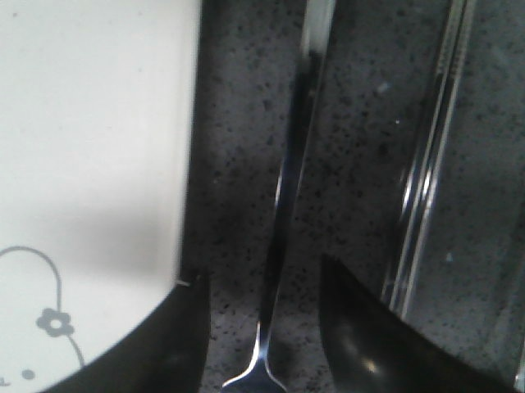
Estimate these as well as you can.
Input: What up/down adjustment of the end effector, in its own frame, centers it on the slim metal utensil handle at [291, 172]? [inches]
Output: up by 1.1 in
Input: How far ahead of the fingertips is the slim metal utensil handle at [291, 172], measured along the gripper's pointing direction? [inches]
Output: about 1.1 in
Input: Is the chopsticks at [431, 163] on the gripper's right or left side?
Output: right
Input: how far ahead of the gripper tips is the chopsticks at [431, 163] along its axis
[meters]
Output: about 0.033 m
